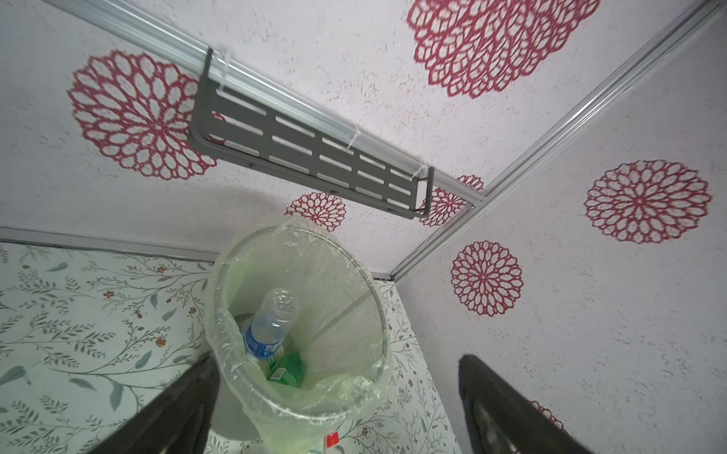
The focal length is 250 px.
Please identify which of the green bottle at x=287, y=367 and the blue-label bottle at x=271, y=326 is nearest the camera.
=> The blue-label bottle
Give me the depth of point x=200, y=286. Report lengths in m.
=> About 0.574 m
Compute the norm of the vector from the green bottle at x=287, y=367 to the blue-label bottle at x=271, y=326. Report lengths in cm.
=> About 12.9 cm
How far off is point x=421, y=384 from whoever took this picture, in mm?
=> About 743 mm
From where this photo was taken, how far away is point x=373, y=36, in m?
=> About 0.397 m
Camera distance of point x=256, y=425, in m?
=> About 0.283 m
